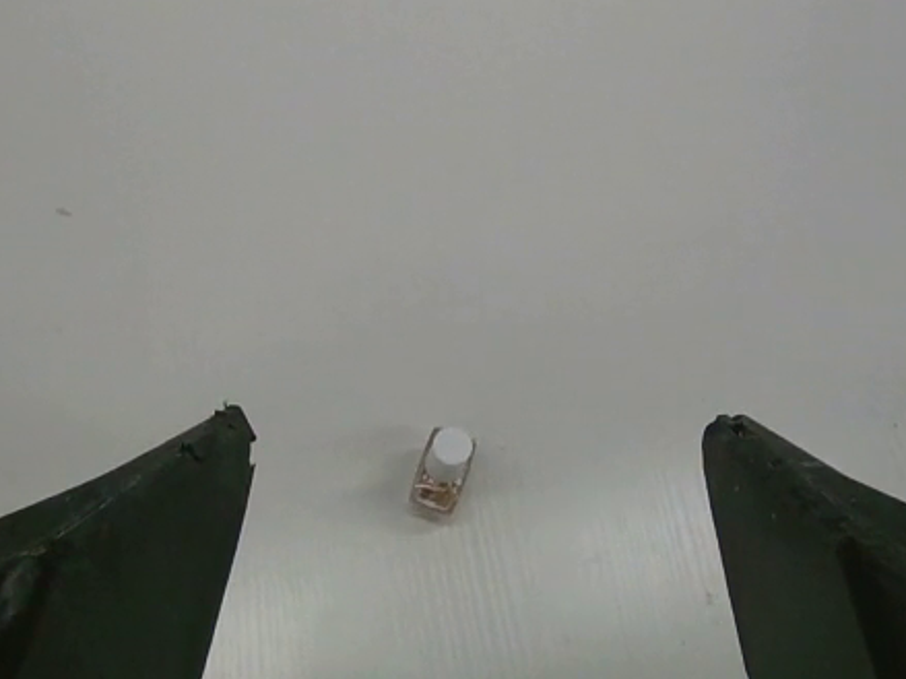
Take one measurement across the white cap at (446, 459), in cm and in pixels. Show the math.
Real size ≈ 2.4 cm
Opposite edges: (438, 482), (459, 428)
Size in the image = √((459 - 438)² + (482 - 428)²) = 58 px
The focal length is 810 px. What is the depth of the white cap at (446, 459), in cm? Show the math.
Depth = focal length · real size / size in the image = 810 · 2.4 / 58 = 33.5 cm
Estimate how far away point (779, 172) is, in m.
0.478
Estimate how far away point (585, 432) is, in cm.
39.5
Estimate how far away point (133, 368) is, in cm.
37.1
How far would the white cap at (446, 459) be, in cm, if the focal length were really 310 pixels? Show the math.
Depth = focal length · real size / size in the image = 310 · 2.4 / 58 = 12.8 cm
